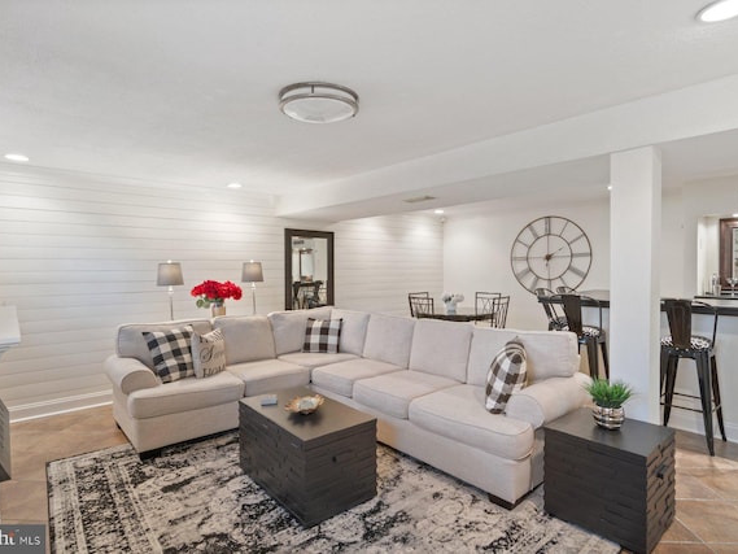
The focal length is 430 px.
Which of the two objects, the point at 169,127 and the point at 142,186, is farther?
the point at 142,186

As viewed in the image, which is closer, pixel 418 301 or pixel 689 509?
pixel 689 509

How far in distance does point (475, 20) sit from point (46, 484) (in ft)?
12.6

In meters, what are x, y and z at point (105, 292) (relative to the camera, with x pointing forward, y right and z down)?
(4.74, -2.92, 0.17)

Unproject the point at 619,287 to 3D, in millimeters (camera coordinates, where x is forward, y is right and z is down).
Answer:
(2865, 1688, 70)

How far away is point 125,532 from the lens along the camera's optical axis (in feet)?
7.77

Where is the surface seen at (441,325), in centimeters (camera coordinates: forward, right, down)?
(385, 66, 43)

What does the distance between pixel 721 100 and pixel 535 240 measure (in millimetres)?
5158

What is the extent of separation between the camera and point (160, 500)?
2696 mm

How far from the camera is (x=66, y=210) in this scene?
4519 millimetres

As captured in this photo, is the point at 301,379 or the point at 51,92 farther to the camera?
the point at 301,379

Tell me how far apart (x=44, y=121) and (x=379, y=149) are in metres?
2.53

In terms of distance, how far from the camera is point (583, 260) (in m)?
6.88

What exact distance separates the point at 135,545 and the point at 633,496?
8.47ft

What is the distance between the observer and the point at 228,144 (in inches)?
143

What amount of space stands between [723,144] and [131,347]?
4748 millimetres

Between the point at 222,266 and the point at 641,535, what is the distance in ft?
16.3

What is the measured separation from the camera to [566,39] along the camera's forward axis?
2001 mm

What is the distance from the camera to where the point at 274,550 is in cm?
222

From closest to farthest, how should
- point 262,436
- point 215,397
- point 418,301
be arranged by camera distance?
point 262,436, point 215,397, point 418,301

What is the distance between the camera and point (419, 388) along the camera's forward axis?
332 centimetres

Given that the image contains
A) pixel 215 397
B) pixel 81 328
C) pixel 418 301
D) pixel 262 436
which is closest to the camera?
pixel 262 436

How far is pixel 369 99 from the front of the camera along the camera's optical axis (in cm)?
270
